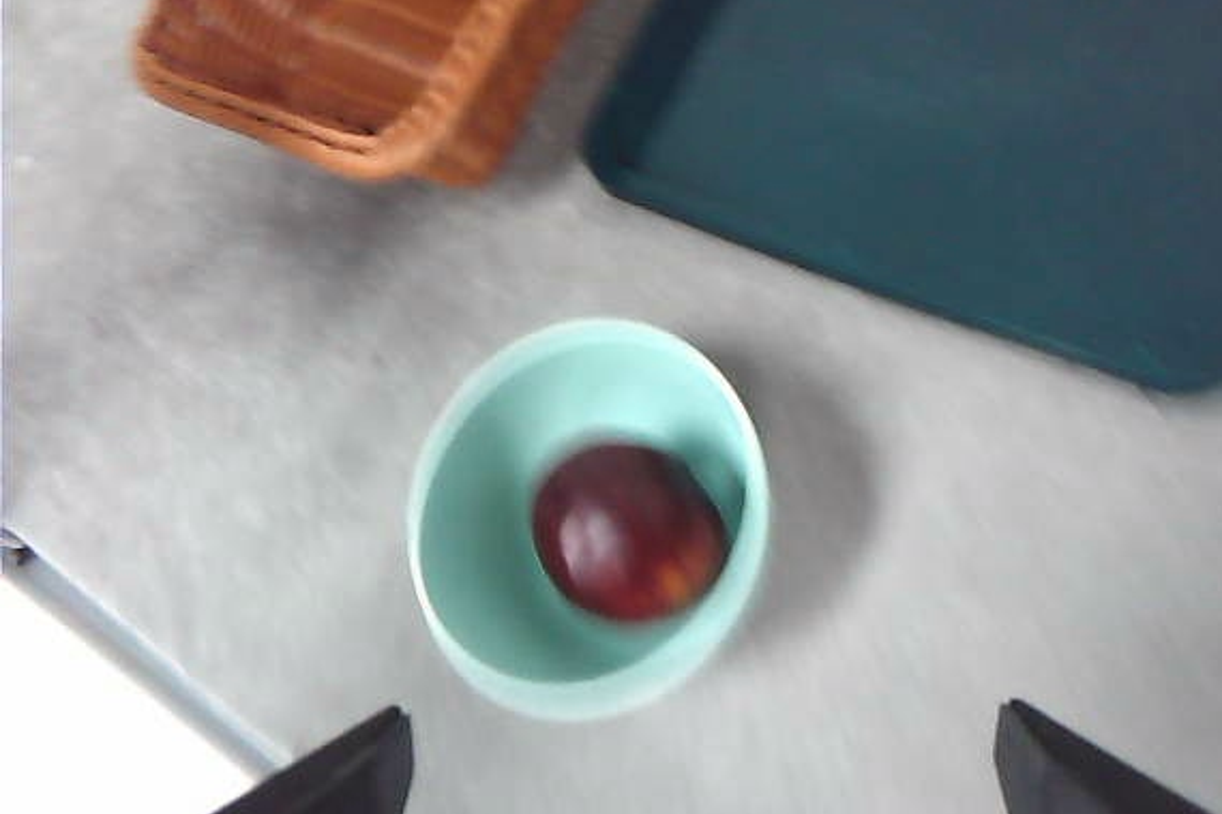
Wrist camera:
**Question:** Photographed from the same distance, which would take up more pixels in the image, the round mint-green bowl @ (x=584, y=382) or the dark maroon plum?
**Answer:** The round mint-green bowl.

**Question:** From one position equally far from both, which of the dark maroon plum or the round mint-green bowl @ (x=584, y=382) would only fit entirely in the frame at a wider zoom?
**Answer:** The round mint-green bowl.

